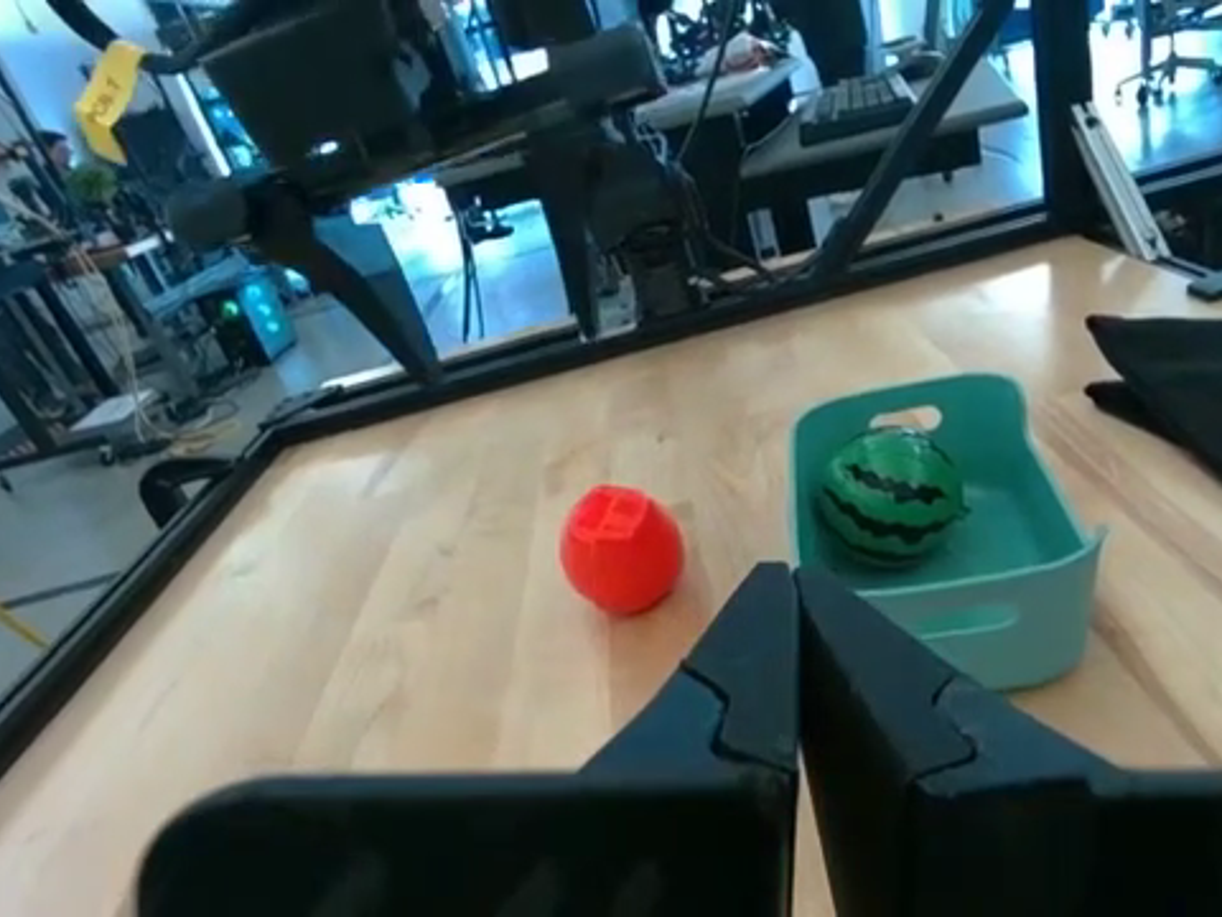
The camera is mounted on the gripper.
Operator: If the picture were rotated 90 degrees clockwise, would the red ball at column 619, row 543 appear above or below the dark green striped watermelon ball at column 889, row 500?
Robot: above
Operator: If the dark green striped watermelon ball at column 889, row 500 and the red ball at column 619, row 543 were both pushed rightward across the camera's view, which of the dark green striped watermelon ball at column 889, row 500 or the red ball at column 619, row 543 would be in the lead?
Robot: the dark green striped watermelon ball
